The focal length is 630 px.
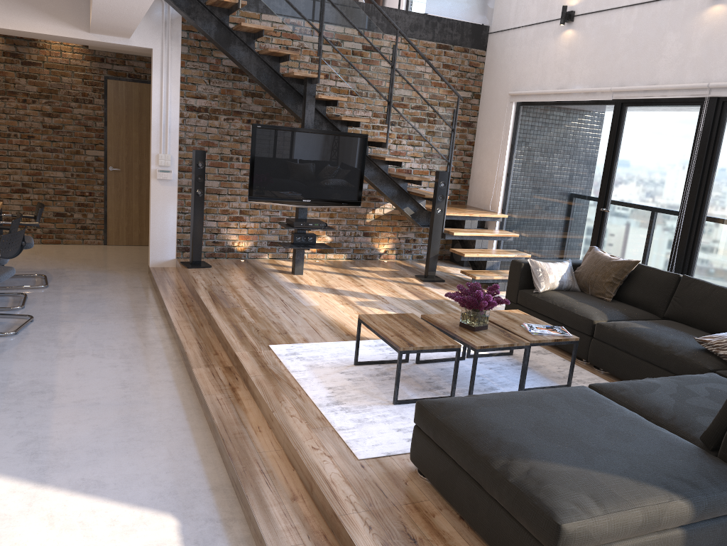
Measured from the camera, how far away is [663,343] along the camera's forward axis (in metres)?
4.09

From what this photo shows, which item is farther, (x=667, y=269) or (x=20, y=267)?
(x=20, y=267)

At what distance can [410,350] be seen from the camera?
3577mm

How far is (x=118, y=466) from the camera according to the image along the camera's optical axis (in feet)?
10.2

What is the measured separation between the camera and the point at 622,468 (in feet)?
7.71

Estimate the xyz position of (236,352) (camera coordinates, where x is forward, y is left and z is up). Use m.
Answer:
(4.25, 0.86, -0.47)

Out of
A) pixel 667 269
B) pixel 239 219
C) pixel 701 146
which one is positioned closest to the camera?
pixel 701 146

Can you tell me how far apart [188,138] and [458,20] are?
3524 millimetres

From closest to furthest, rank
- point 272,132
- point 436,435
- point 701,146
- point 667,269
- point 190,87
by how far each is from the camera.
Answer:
point 436,435 → point 701,146 → point 667,269 → point 272,132 → point 190,87

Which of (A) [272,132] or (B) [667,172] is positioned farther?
(A) [272,132]

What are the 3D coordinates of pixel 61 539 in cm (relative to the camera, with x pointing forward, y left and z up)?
(255, 122, -104)

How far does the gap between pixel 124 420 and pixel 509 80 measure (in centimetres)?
584

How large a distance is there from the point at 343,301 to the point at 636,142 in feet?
10.1

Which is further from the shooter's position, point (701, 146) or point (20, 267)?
point (20, 267)

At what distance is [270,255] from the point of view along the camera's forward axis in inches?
290

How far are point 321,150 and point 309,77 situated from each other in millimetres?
710

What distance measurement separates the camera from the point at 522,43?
7192mm

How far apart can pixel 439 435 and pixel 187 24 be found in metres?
5.41

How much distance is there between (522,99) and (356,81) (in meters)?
2.10

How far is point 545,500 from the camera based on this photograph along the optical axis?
2130 millimetres

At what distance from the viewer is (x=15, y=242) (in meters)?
4.73

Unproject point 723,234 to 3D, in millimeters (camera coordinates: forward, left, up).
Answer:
(5033, -2881, 381)

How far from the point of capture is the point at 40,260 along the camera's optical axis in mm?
7136
